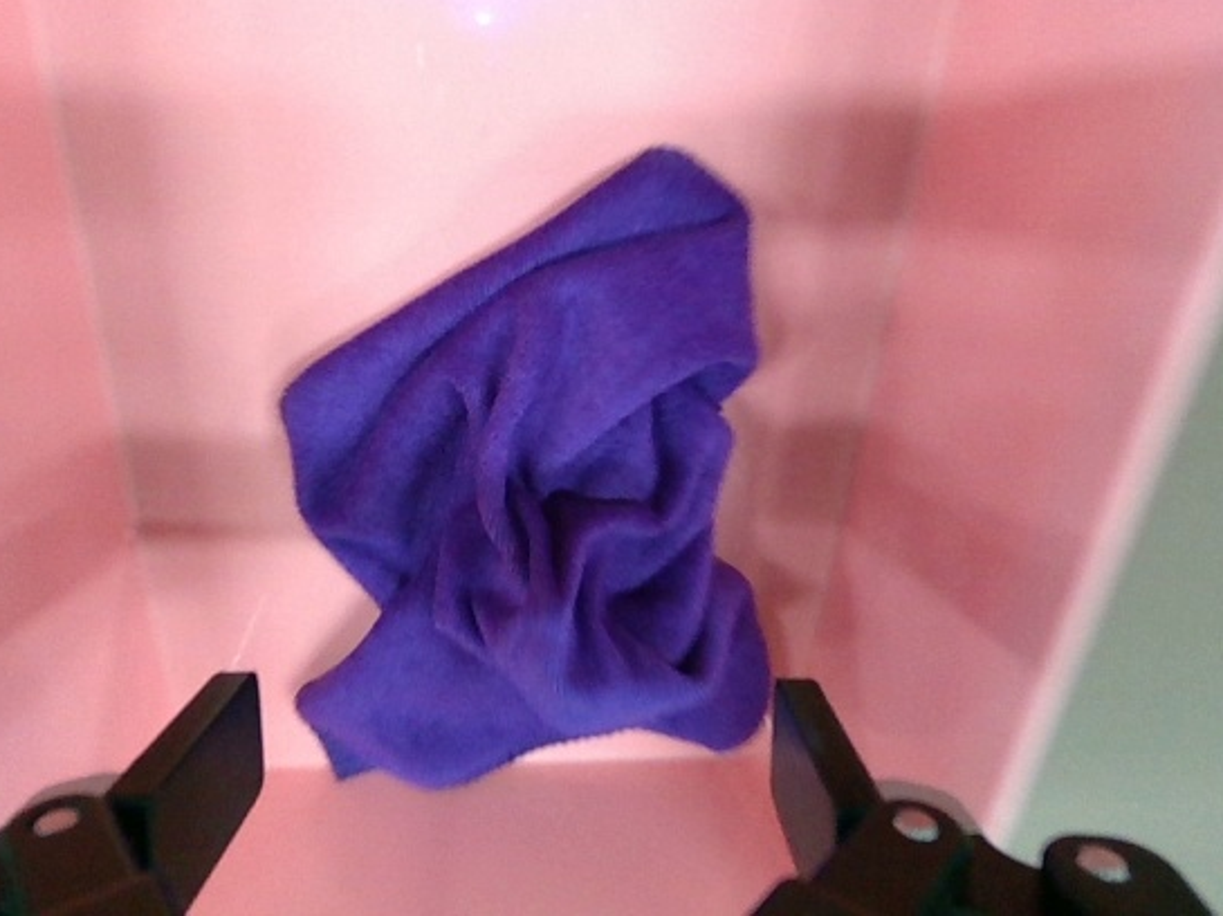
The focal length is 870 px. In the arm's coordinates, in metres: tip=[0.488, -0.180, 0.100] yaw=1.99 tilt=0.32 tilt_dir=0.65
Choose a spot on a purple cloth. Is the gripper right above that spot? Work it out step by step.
Purple cloth: pixel (512, 445)
Spot straight below the gripper: (519, 499)
Offset right in the picture ≈ -0.001 m
Offset up in the picture ≈ 0.015 m
Picture right, in the arm's axes = (cos(yaw), sin(yaw)) = (cos(1.99), sin(1.99)) = (-0.407, 0.913)
Picture up, in the arm's axes = (-sin(yaw), cos(yaw)) = (-0.913, -0.407)
Move = offset right × picture right + offset up × picture up = -0.001 × (-0.407, 0.913) + 0.015 × (-0.913, -0.407) = (-0.013, -0.007) m
Target = tip + move = (0.488, -0.180) + (-0.013, -0.007) = (0.475, -0.187) m
Distance to move = √((-0.013)² + (-0.007)²) = 0.015 m
Lined up (within 0.02 m)? 0.015 < 0.02, so yes
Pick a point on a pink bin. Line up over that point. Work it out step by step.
Pink bin: pixel (203, 95)
Spot straight below the gripper: (519, 499)
Offset right in the picture ≈ -0.071 m
Offset up in the picture ≈ 0.099 m
Picture right, in the arm's axes = (cos(yaw), sin(yaw)) = (cos(1.99), sin(1.99)) = (-0.407, 0.913)
Picture up, in the arm's axes = (-sin(yaw), cos(yaw)) = (-0.913, -0.407)
Move = offset right × picture right + offset up × picture up = -0.071 × (-0.407, 0.913) + 0.099 × (-0.913, -0.407) = (-0.061, -0.105) m
Target = tip + move = (0.488, -0.180) + (-0.061, -0.105) = (0.427, -0.285) m
Distance to move = √((-0.061)² + (-0.105)²) = 0.121 m
Lined up to begin with (within 0.02 m)? 0.121 ≥ 0.02, so no
